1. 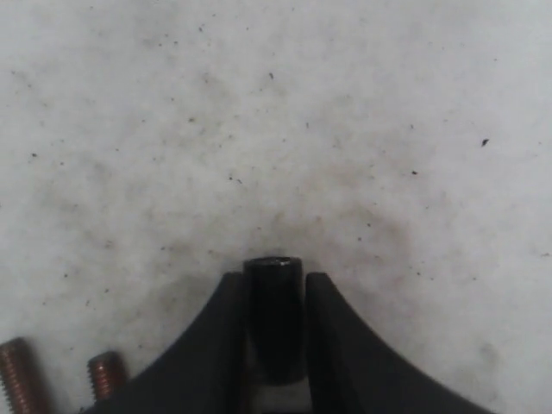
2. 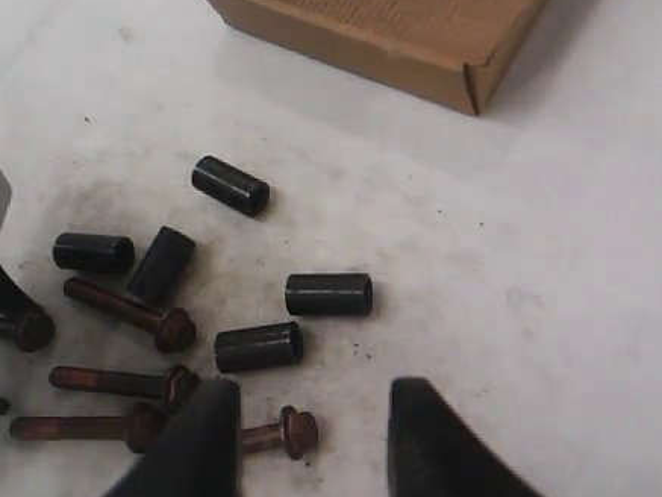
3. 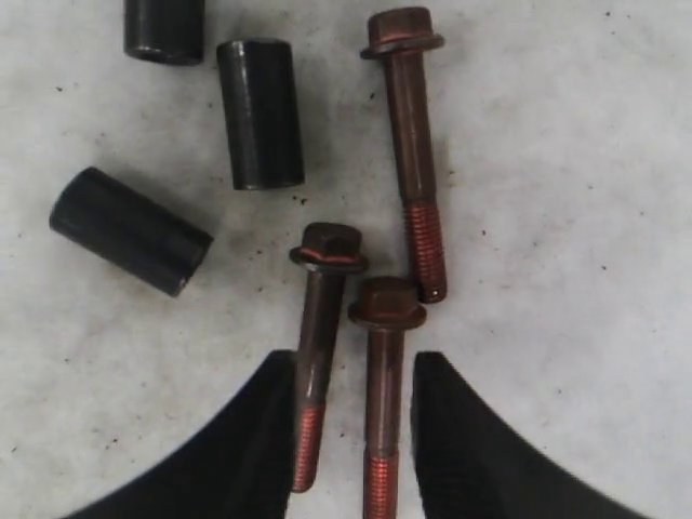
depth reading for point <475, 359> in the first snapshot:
5 in.
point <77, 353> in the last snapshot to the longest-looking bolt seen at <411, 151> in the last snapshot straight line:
4 in.
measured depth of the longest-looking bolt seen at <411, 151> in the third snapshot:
5 in.
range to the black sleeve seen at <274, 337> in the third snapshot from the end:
4 in.
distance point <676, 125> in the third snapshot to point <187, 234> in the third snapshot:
5 in.
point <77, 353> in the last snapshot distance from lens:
6 in.
